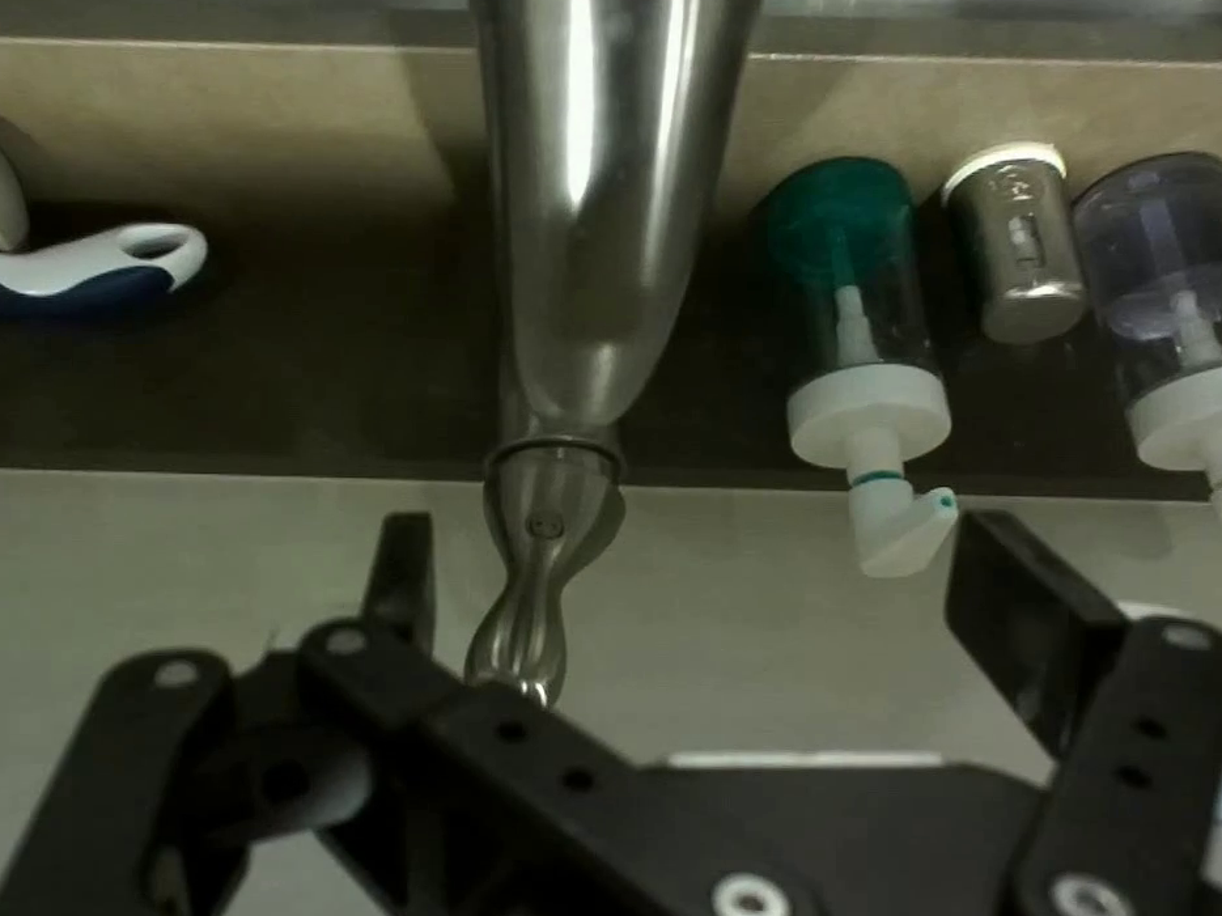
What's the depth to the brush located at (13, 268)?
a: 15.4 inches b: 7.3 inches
a: 15.4 inches
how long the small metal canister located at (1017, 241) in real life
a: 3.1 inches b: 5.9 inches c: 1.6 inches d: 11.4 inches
a: 3.1 inches
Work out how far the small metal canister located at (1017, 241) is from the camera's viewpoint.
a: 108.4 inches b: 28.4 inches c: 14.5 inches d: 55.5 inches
c: 14.5 inches
